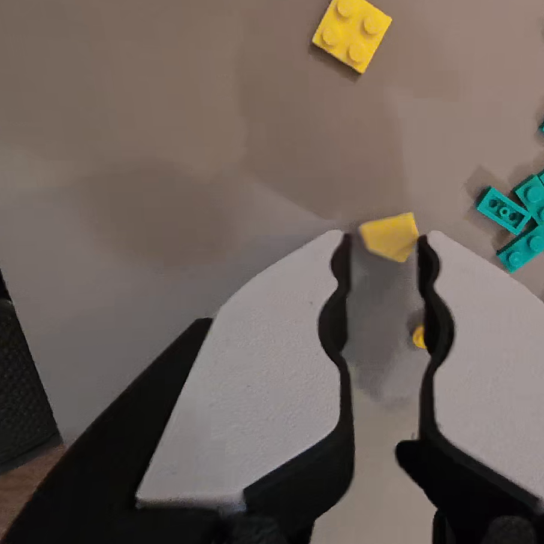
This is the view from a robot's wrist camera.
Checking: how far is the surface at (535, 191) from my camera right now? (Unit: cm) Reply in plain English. The distance between the lens and the surface at (535, 191) is 13 centimeters.
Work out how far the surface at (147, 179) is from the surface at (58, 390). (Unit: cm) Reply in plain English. As the crow flies, the surface at (147, 179) to the surface at (58, 390) is 8 centimeters.
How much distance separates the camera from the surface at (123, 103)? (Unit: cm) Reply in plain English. From where the picture was taken, the surface at (123, 103) is about 15 centimeters away.
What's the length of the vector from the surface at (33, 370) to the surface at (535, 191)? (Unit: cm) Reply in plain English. Between the surface at (33, 370) and the surface at (535, 191), the distance is 20 centimeters.
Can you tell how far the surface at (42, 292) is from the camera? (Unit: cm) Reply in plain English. The surface at (42, 292) has a depth from the camera of 18 centimeters.
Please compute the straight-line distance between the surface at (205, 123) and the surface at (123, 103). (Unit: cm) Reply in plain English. Straight-line distance, the surface at (205, 123) to the surface at (123, 103): 2 centimeters.
